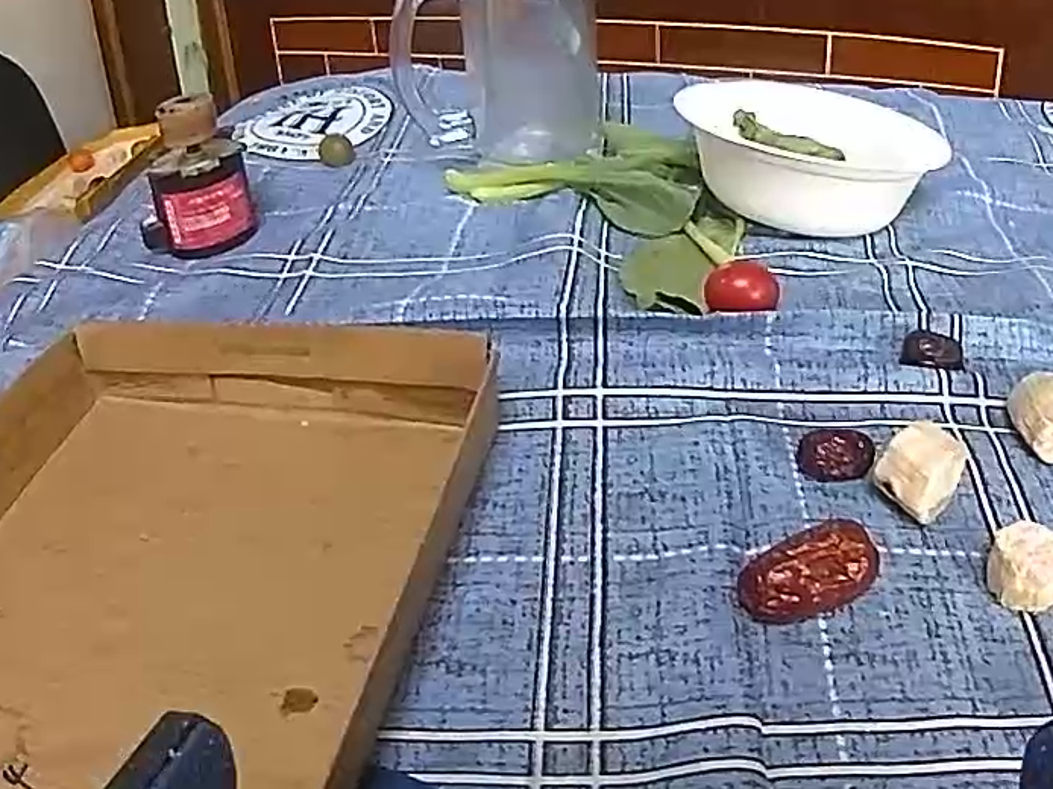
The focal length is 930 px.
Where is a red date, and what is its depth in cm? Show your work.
Pixel: (824, 571)
Endpoints: (743, 609), (874, 543)
Span in pixels = √((874 - 743)² + (609 - 543)²) = 147 px
True span ≈ 4.5 cm
Distance = focal length × true span / span in pixels = 930 × 4.5 / 147 = 28.5 cm
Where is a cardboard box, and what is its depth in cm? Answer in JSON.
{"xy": [217, 522], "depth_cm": 31.4}
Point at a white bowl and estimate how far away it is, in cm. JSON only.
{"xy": [789, 193], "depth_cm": 45.2}
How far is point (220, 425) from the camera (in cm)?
36.1
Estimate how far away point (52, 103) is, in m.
1.311
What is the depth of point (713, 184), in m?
0.481
